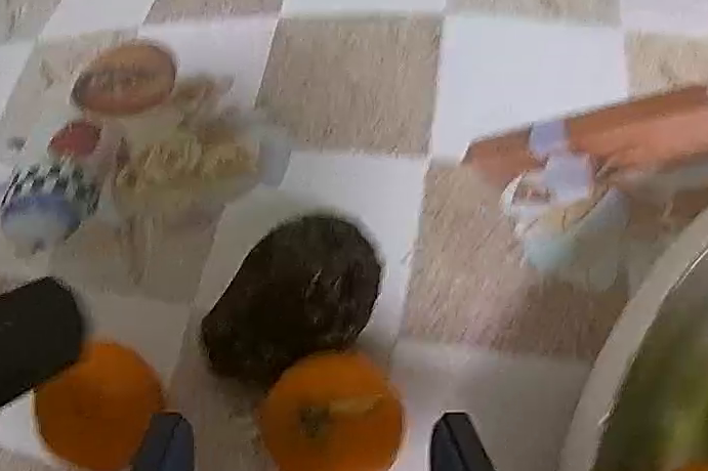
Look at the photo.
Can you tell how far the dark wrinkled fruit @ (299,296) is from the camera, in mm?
In camera coordinates, the dark wrinkled fruit @ (299,296) has a depth of 164 mm.
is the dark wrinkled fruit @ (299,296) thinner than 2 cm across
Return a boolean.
False
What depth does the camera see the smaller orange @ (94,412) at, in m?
The smaller orange @ (94,412) appears at a camera distance of 0.160 m.
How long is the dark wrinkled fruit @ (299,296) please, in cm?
The actual length of the dark wrinkled fruit @ (299,296) is close to 5.3 cm.
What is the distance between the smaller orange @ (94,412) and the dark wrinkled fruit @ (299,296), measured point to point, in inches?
The straight-line distance between the smaller orange @ (94,412) and the dark wrinkled fruit @ (299,296) is 2.5 in.
